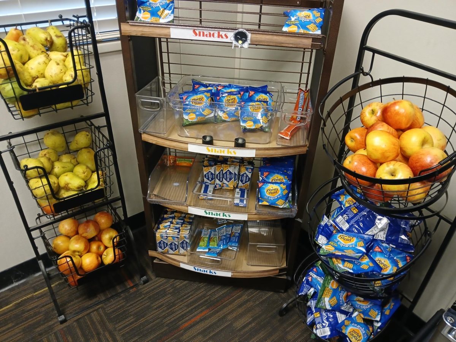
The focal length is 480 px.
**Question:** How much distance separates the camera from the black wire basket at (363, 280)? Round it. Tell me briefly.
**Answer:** Estimated at 4 feet.

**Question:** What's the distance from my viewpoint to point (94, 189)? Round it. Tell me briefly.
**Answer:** I'd estimate 4 feet.

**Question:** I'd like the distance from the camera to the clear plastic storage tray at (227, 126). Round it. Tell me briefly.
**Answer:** The depth is 4 feet.

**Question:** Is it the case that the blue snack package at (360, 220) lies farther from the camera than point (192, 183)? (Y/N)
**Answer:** N

